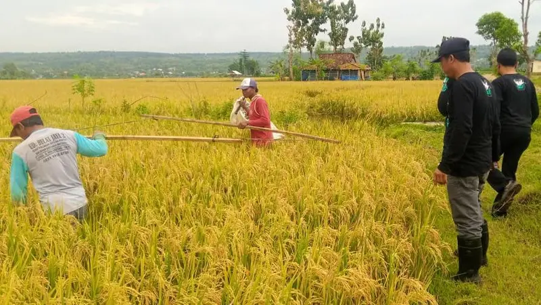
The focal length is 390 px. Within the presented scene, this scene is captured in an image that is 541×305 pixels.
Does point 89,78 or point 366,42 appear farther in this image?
point 366,42

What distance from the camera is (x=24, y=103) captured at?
12828 millimetres

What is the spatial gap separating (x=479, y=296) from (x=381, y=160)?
212 cm

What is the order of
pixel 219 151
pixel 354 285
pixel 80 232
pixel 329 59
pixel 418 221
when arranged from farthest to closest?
pixel 329 59 → pixel 219 151 → pixel 418 221 → pixel 80 232 → pixel 354 285

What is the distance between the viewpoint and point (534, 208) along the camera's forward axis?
425 cm

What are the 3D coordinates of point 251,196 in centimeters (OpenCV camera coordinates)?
(-17, 38, 336)

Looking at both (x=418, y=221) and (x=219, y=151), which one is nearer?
(x=418, y=221)

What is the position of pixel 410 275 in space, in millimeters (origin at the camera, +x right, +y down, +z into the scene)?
(985, 862, 2717)

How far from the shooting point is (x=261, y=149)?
16.3ft

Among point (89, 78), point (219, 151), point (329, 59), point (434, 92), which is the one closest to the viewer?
point (219, 151)

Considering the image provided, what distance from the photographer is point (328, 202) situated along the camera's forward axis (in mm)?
3467

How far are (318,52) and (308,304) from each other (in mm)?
52257

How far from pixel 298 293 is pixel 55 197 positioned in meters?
1.97

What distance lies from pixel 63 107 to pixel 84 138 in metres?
10.3

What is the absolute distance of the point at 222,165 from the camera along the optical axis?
4.23m

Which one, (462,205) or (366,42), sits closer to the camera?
(462,205)

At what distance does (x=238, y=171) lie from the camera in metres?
4.03

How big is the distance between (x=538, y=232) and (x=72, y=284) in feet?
13.4

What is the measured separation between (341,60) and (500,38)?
16.9 m

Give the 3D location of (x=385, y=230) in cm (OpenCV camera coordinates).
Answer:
(85, 58, 286)

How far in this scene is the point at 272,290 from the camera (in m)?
1.89

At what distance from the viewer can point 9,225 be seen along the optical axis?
8.02 ft

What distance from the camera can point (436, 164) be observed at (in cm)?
609
